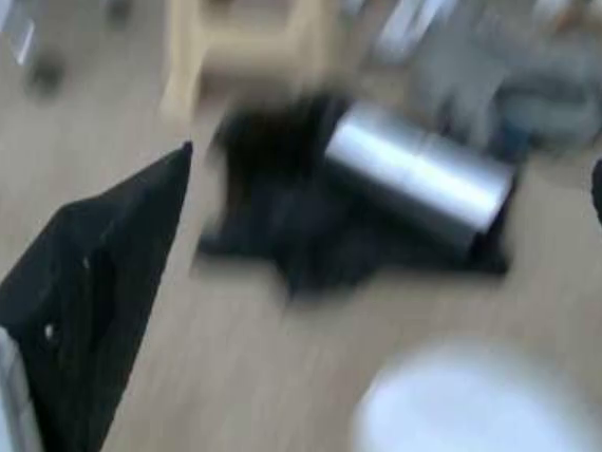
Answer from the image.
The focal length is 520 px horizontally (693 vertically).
**The spot at pixel (113, 104) — depth?
(a) 106.7 cm (b) 60.6 cm**
(b) 60.6 cm

**The spot at pixel (151, 92) — depth?
(a) 61.2 cm (b) 42.3 cm (c) 88.5 cm**
(a) 61.2 cm

**The spot at pixel (164, 362) — depth?
(a) 29.5 cm (b) 52.5 cm**
(b) 52.5 cm

**The spot at pixel (30, 105) — depth?
(a) 30.1 cm (b) 61.0 cm (c) 123.9 cm**
(b) 61.0 cm

**The spot at pixel (267, 368) — depth?
(a) 98.0 cm (b) 189.5 cm (c) 26.2 cm (d) 50.7 cm**
(d) 50.7 cm

**The spot at pixel (530, 260) — depth?
(a) 27.6 cm (b) 15.2 cm (c) 8.4 cm (d) 50.2 cm**
(d) 50.2 cm

**How far from the camera would you say the spot at pixel (499, 336) is?
(a) 83.6 cm (b) 145.9 cm (c) 27.5 cm (d) 47.9 cm**
(d) 47.9 cm

